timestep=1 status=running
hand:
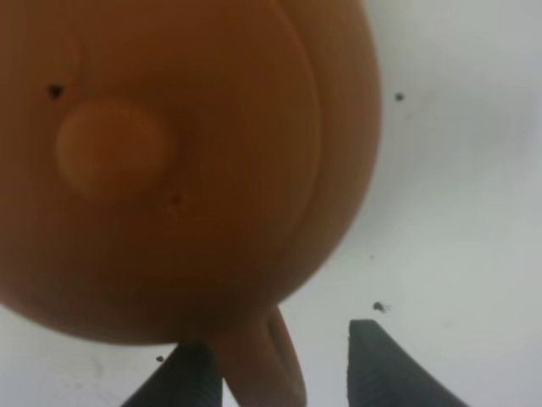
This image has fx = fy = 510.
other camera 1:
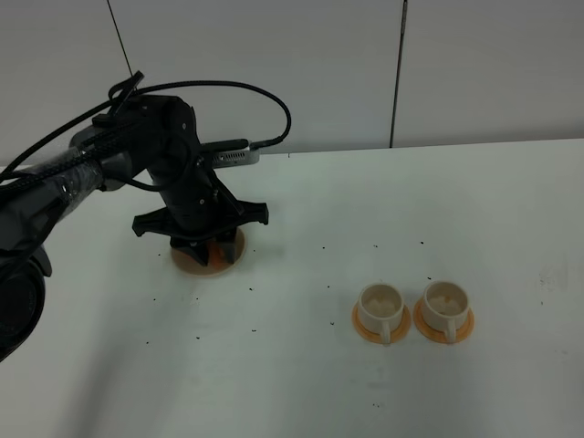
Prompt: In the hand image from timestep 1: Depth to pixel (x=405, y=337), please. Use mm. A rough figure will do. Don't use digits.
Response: one hundred eighty-two millimetres

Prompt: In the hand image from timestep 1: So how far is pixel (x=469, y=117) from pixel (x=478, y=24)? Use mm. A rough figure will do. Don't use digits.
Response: twenty-six millimetres

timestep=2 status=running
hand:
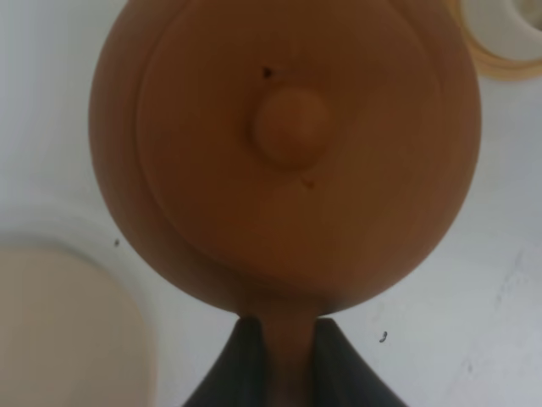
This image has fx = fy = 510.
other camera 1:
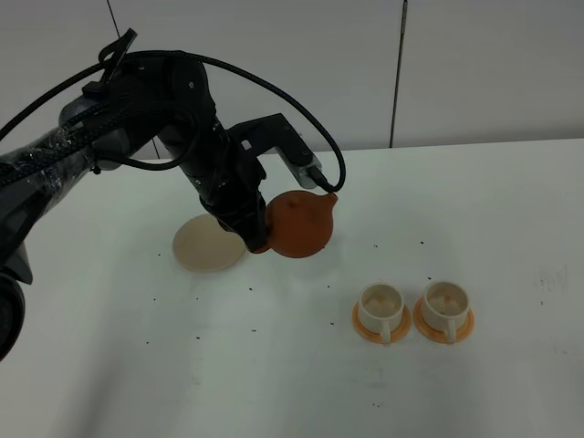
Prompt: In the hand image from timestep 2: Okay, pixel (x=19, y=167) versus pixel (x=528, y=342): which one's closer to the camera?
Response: pixel (x=19, y=167)

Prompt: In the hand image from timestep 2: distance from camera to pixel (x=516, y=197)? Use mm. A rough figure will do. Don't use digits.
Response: two hundred thirty-eight millimetres

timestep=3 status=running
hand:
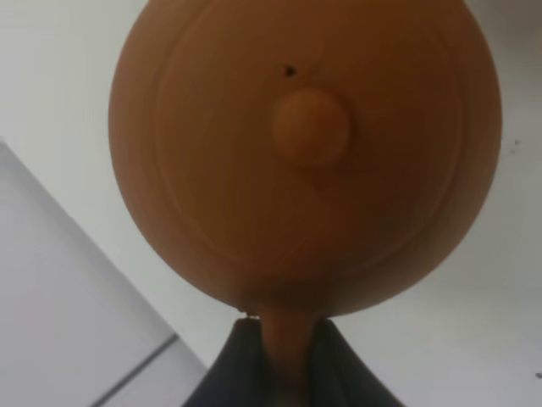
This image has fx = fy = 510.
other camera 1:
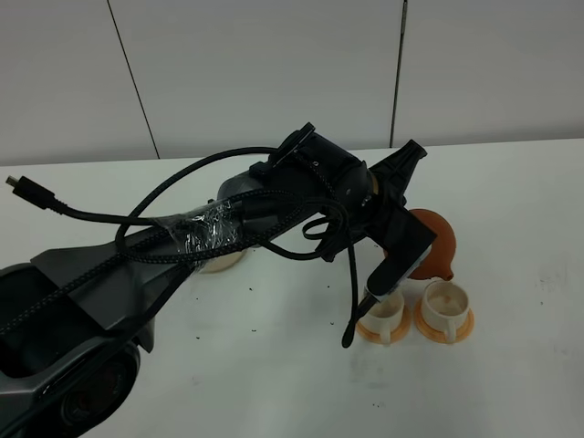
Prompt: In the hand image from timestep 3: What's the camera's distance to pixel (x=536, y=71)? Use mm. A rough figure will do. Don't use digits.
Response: one hundred sixty-one millimetres

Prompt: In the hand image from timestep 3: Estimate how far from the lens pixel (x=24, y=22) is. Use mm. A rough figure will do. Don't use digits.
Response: two hundred forty-six millimetres

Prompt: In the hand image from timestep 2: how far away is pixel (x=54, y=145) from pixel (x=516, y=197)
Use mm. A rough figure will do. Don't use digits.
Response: two hundred four millimetres

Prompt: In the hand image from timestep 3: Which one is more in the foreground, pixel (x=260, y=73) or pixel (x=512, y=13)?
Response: pixel (x=260, y=73)

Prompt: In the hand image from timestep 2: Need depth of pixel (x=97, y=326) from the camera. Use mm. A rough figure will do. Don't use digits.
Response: two hundred twenty-two millimetres

